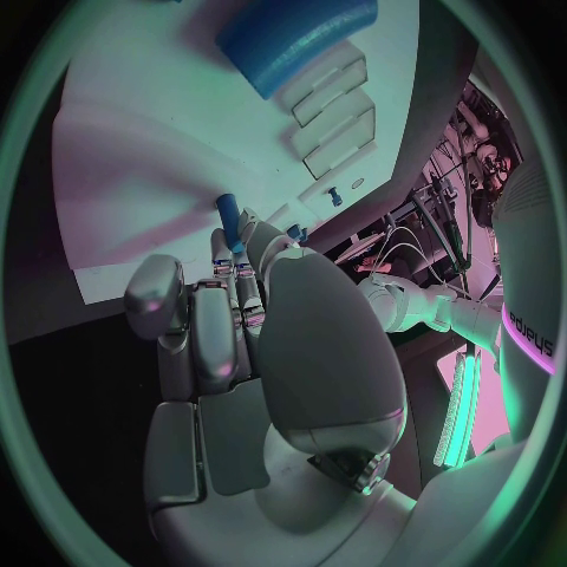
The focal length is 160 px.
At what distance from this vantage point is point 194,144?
75mm

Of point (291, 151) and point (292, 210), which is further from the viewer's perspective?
point (292, 210)

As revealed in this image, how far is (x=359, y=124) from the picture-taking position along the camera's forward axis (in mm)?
92

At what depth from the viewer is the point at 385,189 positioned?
1.002 ft

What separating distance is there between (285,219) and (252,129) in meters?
0.13

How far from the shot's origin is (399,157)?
0.19 m

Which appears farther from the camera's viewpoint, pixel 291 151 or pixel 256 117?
pixel 291 151

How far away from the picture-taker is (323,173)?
132 millimetres

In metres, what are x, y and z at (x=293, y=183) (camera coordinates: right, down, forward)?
(0.015, -0.087, 0.161)

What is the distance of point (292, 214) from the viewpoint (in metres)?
0.22

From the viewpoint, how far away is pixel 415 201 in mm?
477

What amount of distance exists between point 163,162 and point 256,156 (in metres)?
0.07

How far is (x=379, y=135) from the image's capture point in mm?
126

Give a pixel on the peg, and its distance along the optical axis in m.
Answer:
(227, 220), 0.112 m

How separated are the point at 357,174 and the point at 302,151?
119 mm

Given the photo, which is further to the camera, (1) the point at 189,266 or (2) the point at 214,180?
(1) the point at 189,266

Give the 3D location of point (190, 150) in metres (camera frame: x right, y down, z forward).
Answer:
(-0.055, -0.065, 0.077)
